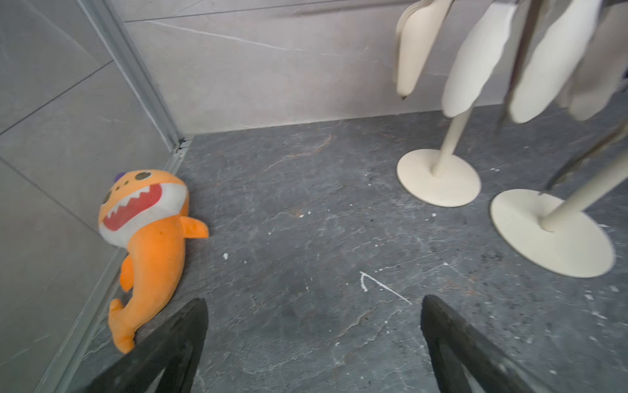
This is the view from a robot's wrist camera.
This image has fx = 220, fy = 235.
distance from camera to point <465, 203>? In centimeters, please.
approximately 36.2 cm
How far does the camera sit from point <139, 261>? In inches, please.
approximately 11.0 in
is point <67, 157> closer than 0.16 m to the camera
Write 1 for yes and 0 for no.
0
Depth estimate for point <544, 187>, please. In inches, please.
approximately 14.7 in
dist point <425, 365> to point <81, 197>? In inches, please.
approximately 20.9 in
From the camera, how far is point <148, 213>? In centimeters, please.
approximately 30.0 cm
